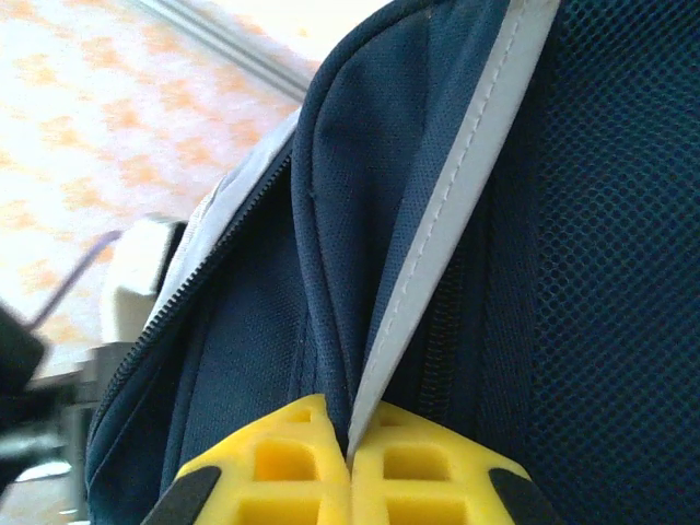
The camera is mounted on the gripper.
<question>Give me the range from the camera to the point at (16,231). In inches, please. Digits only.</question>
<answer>25.5</answer>
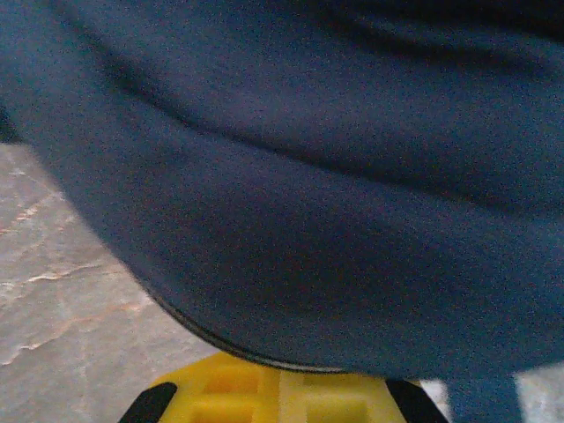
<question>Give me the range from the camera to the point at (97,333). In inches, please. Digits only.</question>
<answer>4.4</answer>
